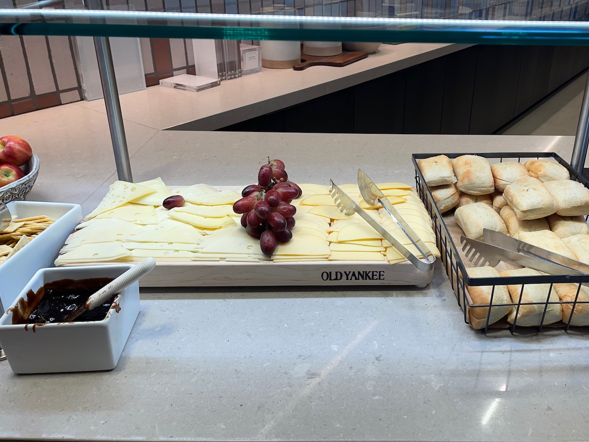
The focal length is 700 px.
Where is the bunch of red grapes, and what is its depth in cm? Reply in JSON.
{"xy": [269, 206], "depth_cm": 98.6}
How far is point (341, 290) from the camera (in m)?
0.991
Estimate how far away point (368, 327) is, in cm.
92.5
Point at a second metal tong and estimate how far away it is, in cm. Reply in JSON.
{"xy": [381, 229], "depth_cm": 99.0}
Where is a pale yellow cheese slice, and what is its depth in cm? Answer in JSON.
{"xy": [160, 245], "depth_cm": 98.0}
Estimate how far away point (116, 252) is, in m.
0.956
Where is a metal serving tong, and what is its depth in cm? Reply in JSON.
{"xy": [527, 257], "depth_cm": 91.5}
